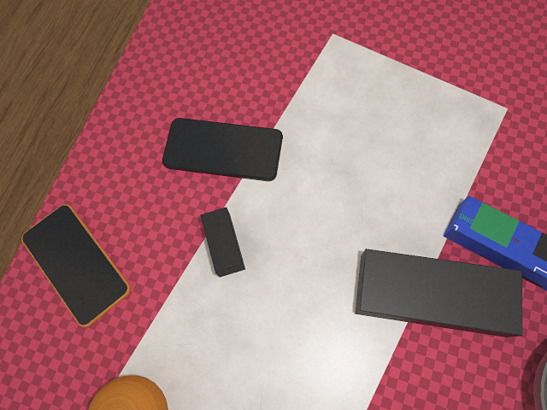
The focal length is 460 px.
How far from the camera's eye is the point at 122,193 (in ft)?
1.857

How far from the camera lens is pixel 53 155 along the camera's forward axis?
1408 mm

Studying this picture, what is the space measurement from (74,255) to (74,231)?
0.029 m

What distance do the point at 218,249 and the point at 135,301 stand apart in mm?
116

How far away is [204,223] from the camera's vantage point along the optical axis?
0.516 m

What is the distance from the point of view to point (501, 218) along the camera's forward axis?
1.631ft

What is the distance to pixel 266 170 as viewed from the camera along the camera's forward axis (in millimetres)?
557

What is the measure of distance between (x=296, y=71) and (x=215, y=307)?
0.322 metres

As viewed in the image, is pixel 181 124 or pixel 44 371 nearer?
pixel 44 371

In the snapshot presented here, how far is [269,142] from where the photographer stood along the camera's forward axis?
56.9cm

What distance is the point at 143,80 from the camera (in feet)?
2.023

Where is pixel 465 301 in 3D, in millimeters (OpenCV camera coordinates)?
(196, 99, 467)

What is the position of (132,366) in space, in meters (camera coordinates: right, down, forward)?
(-0.154, 0.177, 0.500)

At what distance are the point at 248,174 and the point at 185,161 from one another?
0.262 feet

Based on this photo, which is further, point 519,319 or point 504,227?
point 504,227

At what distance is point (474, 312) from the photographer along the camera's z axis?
46.4 cm

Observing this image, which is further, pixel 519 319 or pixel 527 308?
pixel 527 308

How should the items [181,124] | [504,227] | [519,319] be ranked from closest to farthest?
[519,319], [504,227], [181,124]

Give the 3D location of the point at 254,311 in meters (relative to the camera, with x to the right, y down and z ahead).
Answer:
(-0.022, 0.119, 0.513)

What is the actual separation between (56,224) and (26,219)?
36.35 inches

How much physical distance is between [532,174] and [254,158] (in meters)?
0.335

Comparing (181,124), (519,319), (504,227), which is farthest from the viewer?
(181,124)

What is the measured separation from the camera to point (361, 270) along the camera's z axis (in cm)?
49.6
